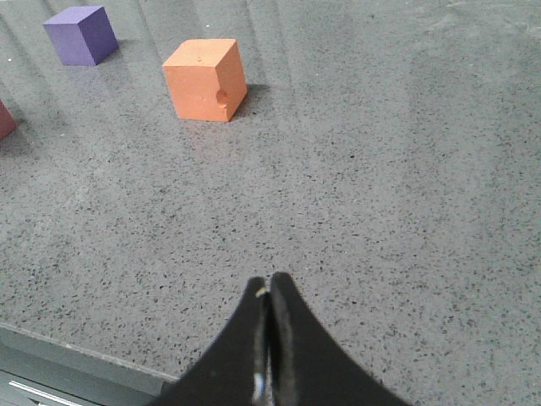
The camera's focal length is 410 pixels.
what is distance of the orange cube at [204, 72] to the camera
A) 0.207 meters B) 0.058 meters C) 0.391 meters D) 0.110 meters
C
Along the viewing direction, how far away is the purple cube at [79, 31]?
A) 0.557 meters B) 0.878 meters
A
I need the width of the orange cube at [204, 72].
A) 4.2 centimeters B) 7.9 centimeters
B
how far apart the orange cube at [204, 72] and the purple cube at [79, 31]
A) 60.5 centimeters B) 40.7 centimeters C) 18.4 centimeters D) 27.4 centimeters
D
